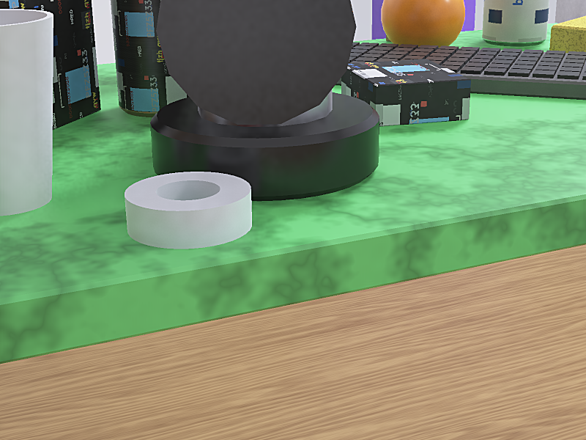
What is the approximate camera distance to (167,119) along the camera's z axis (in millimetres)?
535

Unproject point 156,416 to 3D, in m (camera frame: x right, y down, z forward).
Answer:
(-0.277, 0.398, 1.893)

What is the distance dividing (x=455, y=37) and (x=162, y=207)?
0.540 m

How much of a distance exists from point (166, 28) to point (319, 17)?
3.13 inches

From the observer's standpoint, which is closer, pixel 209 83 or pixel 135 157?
pixel 209 83

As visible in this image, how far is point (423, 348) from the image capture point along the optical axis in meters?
2.148

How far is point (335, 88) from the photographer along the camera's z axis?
776 millimetres

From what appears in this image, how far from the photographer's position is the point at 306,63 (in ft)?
1.597

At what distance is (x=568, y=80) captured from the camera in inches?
28.50

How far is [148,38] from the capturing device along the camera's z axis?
665mm

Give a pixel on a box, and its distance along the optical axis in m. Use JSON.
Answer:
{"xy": [409, 91], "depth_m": 0.649}

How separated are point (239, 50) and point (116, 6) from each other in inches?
8.60

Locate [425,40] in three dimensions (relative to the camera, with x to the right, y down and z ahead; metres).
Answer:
(0.127, -0.171, 0.889)

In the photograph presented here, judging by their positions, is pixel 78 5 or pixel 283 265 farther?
pixel 78 5

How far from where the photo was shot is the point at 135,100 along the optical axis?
2.246ft

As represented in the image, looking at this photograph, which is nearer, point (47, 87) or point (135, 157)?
point (47, 87)

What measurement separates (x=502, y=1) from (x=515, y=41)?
0.137 feet

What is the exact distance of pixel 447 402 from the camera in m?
1.926
